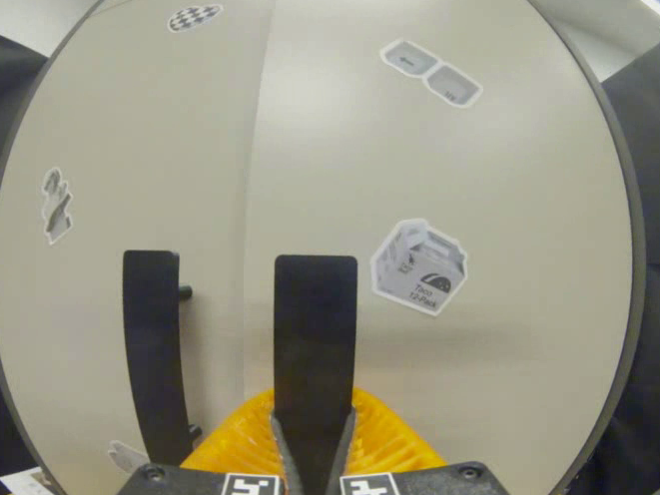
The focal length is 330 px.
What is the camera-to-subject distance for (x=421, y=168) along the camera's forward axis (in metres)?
0.153

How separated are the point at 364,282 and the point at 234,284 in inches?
2.57

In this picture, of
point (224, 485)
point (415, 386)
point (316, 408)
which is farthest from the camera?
point (415, 386)

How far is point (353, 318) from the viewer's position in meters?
0.111

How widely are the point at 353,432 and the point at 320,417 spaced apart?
19 millimetres

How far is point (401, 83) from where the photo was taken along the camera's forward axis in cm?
15.9

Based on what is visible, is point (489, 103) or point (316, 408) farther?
point (489, 103)

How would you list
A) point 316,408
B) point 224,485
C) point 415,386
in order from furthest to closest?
point 415,386, point 316,408, point 224,485

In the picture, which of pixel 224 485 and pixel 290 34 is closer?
pixel 224 485

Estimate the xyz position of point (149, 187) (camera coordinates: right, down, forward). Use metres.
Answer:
(-0.104, -0.041, 0.162)

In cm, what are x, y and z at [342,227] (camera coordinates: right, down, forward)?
(0.6, -1.1, 15.2)

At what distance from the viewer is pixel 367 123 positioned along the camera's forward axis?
15.7 centimetres

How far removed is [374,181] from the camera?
15.3 centimetres

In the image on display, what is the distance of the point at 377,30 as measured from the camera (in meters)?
0.164

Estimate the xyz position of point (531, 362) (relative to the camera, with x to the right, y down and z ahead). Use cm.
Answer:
(11.4, 7.0, 14.2)

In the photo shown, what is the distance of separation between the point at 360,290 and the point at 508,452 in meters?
0.155

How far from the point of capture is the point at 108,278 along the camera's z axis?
0.513 feet

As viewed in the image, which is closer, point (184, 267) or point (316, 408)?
point (316, 408)

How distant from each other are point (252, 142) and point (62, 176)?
146mm

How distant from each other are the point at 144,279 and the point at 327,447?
11.2 centimetres

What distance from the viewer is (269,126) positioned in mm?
159

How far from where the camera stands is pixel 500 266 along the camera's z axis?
0.148 meters

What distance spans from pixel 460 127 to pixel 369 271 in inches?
4.08
